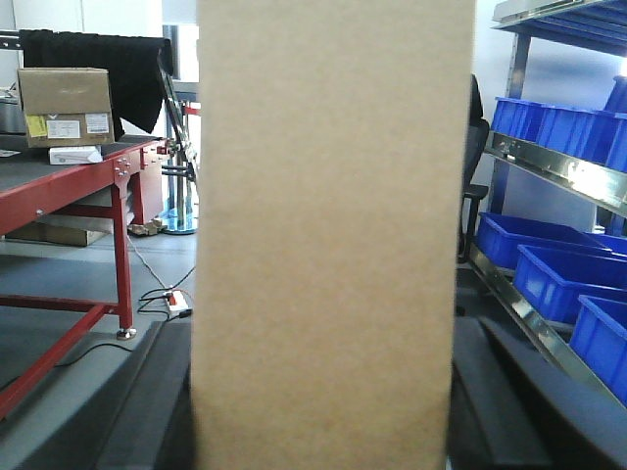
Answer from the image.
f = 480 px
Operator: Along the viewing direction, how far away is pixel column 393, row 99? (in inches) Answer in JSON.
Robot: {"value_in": 3.1}
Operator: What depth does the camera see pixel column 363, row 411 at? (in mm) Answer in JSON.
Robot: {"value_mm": 82}
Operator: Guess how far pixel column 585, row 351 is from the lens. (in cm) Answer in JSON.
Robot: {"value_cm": 144.7}
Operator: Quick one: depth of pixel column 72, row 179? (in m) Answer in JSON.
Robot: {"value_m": 1.540}
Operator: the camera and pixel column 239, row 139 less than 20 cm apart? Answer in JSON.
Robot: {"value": true}
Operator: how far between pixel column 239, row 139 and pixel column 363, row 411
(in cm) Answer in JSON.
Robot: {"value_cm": 5.0}
